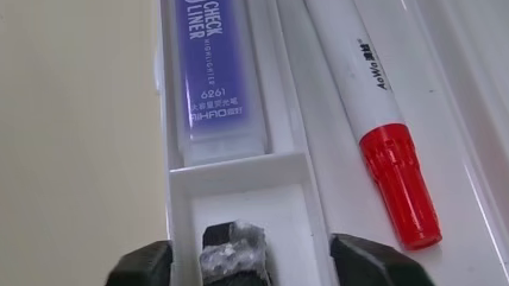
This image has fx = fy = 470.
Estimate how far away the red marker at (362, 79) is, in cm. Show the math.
Physical span ≈ 1.4 cm
Endpoints: (337, 89), (383, 72)
Span in pixels = √((383 - 337)² + (89 - 72)²) = 49 px
Depth = focal length · physical span / span in pixels = 470 · 1.4 / 49 = 13.4 cm
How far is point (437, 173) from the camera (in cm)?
13.6
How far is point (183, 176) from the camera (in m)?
0.137
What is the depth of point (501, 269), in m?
0.122
